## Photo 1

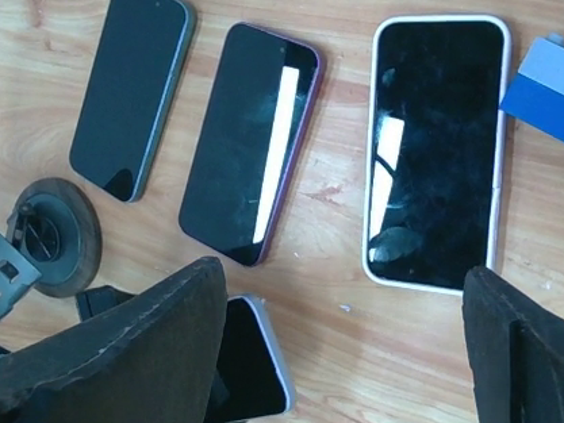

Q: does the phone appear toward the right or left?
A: Right
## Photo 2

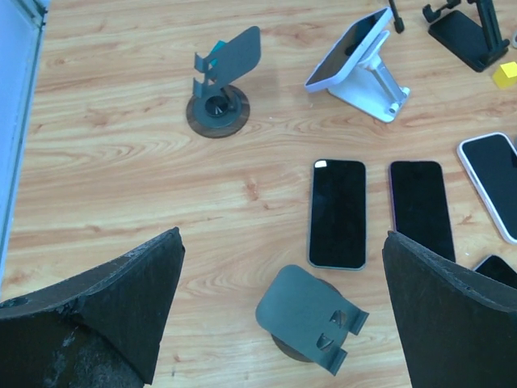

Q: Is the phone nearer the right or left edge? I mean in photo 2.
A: Right
